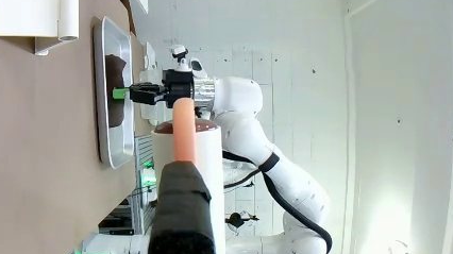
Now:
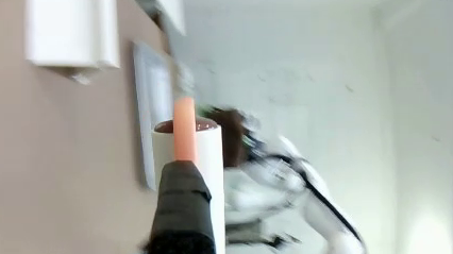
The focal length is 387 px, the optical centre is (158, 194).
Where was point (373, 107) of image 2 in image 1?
[337, 89]
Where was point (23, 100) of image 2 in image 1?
out of view
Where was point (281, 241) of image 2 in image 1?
[239, 219]
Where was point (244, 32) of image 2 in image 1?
[208, 11]
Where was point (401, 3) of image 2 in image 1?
out of view
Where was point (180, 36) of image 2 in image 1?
[144, 13]
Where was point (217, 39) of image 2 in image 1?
[181, 17]
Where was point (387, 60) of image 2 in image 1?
[352, 42]
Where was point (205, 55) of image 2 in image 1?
[169, 33]
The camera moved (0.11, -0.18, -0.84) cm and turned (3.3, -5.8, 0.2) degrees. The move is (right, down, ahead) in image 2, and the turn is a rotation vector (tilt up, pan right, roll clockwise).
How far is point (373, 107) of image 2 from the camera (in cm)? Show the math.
Same point in image 1: (337, 89)
Lens distortion: too large to triangulate
Depth by eye ≈ 360.7 cm
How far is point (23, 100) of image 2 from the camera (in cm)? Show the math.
Same point in image 1: out of view, so can't triangulate
Depth by eye ≈ 42.5 cm
